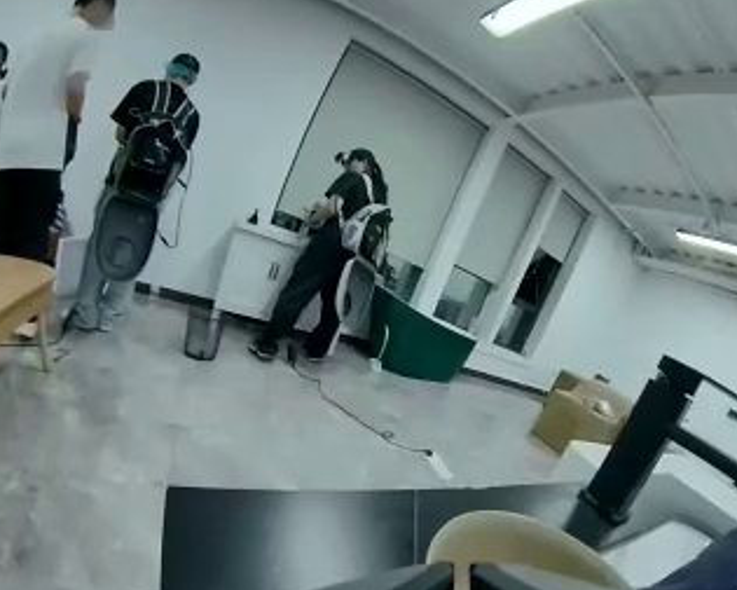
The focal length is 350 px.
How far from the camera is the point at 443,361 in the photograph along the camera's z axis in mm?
3231

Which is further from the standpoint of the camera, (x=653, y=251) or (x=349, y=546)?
(x=653, y=251)

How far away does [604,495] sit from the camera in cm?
26.6

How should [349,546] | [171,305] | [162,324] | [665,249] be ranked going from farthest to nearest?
1. [665,249]
2. [171,305]
3. [162,324]
4. [349,546]

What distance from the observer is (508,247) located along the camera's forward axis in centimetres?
407.4

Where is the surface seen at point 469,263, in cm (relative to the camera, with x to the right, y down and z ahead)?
(111.2, -38.4, 395.7)

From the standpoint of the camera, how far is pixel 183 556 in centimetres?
13.4

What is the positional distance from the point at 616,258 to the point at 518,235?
162.5cm

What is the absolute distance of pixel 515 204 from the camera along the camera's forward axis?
395.1 cm

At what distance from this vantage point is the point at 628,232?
4205 millimetres

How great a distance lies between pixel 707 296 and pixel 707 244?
3.465 ft

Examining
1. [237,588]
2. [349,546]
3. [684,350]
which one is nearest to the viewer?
[237,588]

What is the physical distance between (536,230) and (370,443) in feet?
11.044

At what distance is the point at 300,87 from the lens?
2.924 m

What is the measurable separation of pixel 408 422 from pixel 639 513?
1966 millimetres

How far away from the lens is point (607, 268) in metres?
4.236

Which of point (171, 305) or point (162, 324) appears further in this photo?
point (171, 305)

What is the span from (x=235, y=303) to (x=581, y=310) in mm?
4150

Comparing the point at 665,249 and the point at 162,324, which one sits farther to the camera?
the point at 665,249

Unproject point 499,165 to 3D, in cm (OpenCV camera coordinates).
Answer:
(135.9, -147.9, 375.9)

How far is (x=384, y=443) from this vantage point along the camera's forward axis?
179.9cm

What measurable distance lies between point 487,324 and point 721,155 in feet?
9.792

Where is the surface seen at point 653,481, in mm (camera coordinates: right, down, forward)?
(470, 291, 407)
